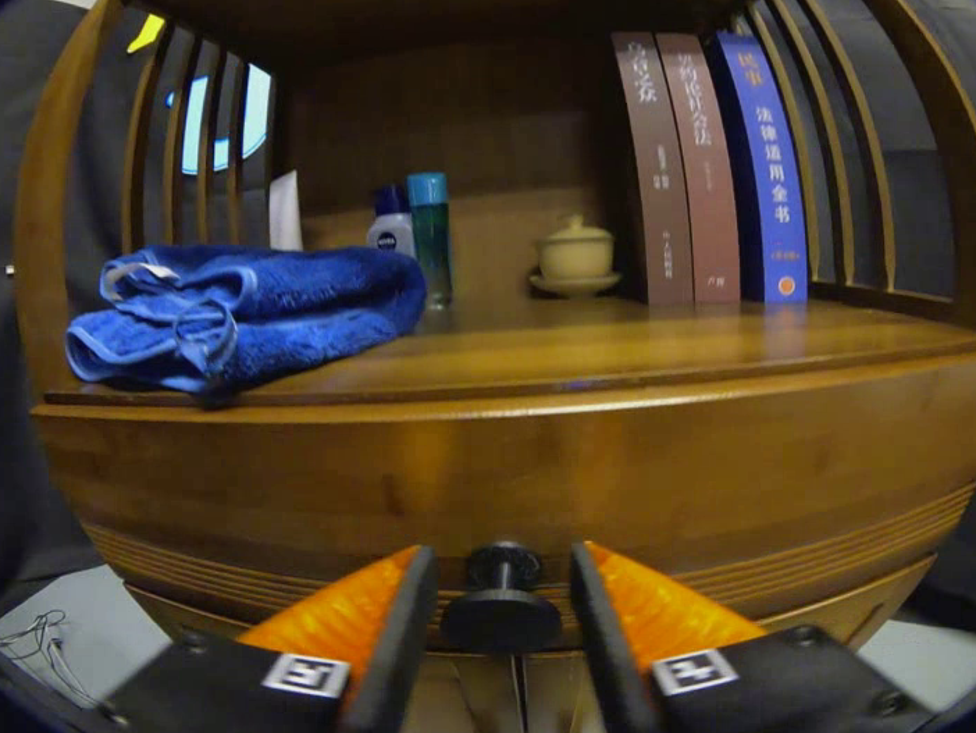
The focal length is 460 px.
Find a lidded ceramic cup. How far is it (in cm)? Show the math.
Location: (576, 256)
Endpoints: (538, 255), (612, 255)
Size in pixels = 612 − 538 = 74 px
Real size ≈ 6.6 cm
Distance = focal length × real size / size in pixels = 460 × 6.6 / 74 = 41.0 cm
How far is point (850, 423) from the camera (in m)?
0.127
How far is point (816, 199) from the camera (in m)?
0.293
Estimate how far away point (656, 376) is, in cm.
14.2
